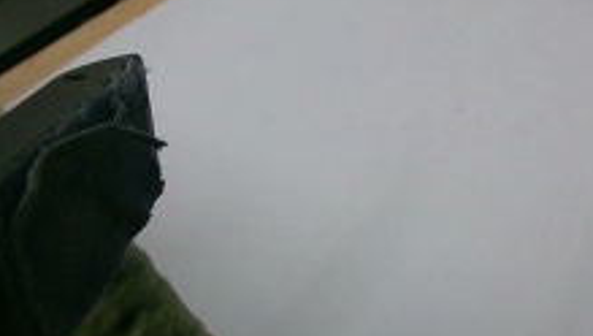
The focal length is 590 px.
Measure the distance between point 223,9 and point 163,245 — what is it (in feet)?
0.715

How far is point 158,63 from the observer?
15.60 inches

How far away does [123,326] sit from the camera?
122mm

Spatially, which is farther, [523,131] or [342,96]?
[342,96]

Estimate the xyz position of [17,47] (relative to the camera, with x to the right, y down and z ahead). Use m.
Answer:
(-0.757, -0.334, 1.691)

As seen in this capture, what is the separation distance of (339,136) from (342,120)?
12 mm

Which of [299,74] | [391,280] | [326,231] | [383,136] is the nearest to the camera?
[391,280]

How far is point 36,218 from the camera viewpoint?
72 mm

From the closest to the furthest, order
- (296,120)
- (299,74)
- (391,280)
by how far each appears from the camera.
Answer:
(391,280) → (296,120) → (299,74)

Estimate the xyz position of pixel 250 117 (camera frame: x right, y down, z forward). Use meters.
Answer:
(-0.023, -0.027, 0.317)

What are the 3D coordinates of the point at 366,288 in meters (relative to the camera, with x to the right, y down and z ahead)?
(0.026, 0.043, 0.216)

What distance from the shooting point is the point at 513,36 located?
295 mm

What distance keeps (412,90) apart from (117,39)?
249mm

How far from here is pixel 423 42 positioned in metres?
0.317

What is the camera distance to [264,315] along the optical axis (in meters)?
0.224

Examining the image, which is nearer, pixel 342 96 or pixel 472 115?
pixel 472 115

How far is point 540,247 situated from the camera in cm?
20.2

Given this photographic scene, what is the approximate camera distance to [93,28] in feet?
1.634

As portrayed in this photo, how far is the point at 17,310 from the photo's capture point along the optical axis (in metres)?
0.071

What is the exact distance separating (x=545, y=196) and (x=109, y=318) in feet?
0.540

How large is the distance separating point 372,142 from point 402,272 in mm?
74

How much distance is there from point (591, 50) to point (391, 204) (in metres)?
0.129
